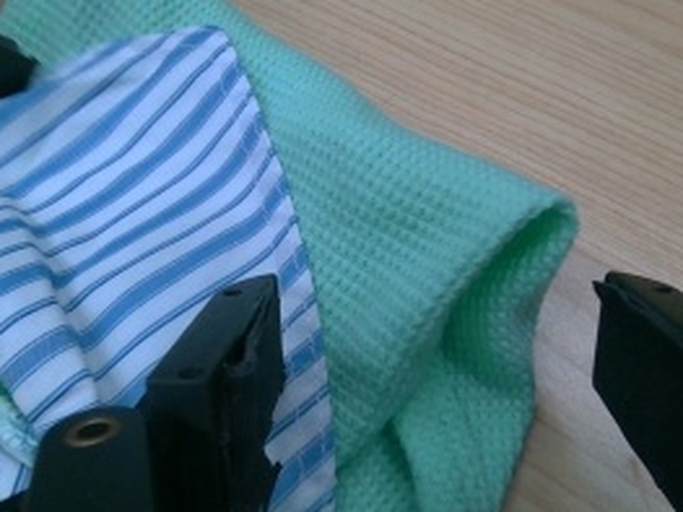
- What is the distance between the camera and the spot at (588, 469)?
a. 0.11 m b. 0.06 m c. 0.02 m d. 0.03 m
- a
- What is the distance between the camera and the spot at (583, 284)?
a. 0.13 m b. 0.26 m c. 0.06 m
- a
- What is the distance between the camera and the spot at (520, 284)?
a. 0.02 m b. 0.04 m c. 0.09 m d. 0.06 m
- c
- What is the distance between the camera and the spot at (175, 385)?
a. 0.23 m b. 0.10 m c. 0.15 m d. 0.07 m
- d
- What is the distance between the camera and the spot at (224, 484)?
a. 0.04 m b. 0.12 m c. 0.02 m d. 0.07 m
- d
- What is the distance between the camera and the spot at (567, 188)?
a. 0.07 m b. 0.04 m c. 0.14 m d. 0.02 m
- c
